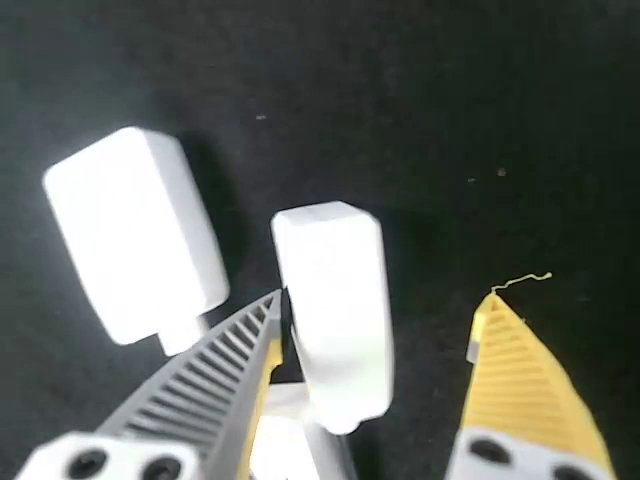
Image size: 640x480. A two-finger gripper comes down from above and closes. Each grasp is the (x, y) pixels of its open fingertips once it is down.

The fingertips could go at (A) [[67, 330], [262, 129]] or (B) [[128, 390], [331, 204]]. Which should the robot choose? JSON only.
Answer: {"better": "A", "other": "slips"}

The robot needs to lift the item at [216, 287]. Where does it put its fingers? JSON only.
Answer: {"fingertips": [[74, 270], [242, 214]]}

